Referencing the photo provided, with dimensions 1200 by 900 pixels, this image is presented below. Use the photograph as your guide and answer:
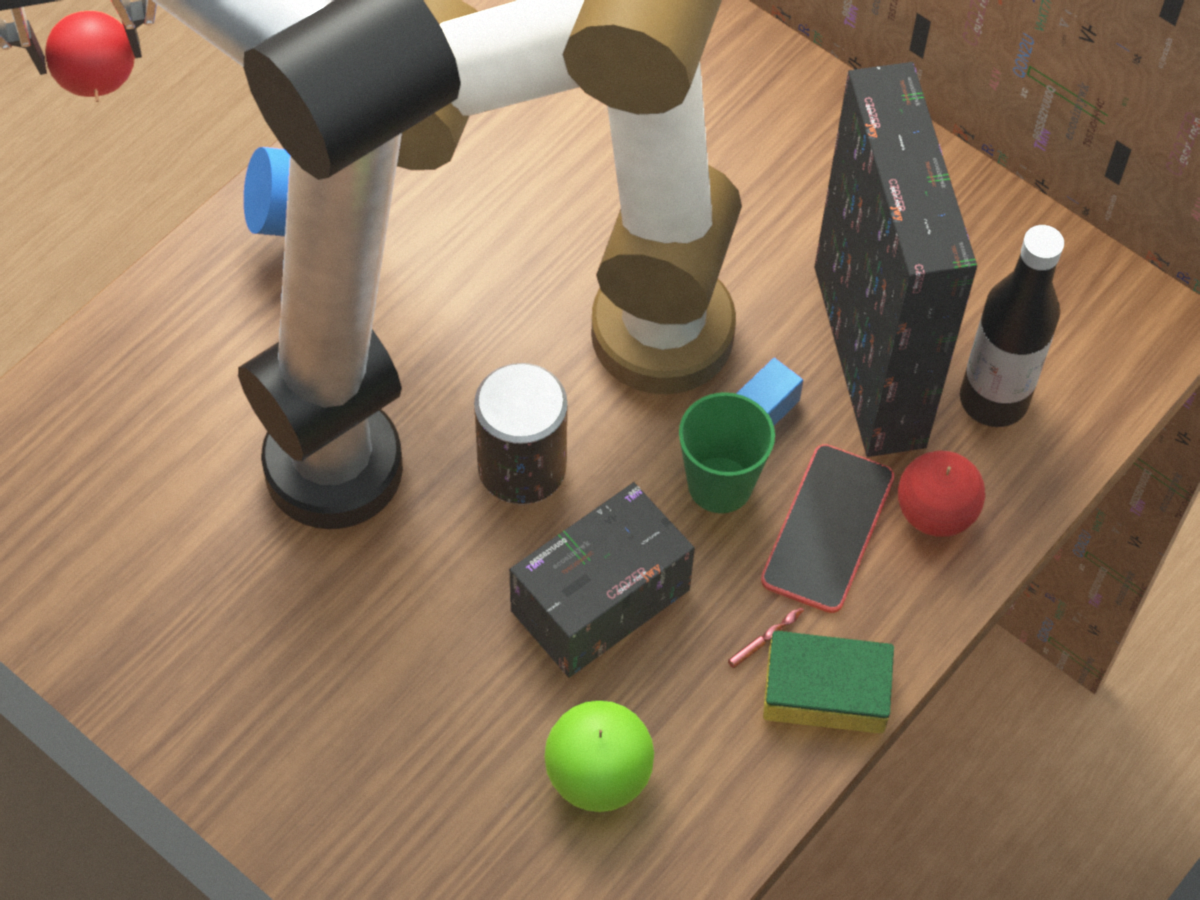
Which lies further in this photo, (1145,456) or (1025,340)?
(1145,456)

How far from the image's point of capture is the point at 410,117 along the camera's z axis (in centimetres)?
138.0

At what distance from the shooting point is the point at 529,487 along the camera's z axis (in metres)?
1.921

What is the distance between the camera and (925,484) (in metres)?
1.896

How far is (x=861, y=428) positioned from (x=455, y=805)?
18.50 inches

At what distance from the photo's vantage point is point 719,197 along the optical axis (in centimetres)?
189.0

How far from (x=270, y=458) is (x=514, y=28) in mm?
434

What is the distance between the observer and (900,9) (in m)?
2.206

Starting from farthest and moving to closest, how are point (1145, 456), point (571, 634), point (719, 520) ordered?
point (1145, 456), point (719, 520), point (571, 634)

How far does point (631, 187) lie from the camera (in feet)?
5.932

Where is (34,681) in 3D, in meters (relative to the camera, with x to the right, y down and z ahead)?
(-0.446, 0.183, 1.862)

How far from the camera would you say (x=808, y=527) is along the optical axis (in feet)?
6.347

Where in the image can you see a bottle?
(1014, 334)

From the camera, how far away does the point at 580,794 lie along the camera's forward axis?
1.769 metres

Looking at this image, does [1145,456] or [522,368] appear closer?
[522,368]

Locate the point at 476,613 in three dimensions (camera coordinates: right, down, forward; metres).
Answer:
(-0.099, 0.132, 1.899)

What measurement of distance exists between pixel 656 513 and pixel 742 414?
4.79 inches

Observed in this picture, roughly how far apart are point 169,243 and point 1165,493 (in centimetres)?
106.7
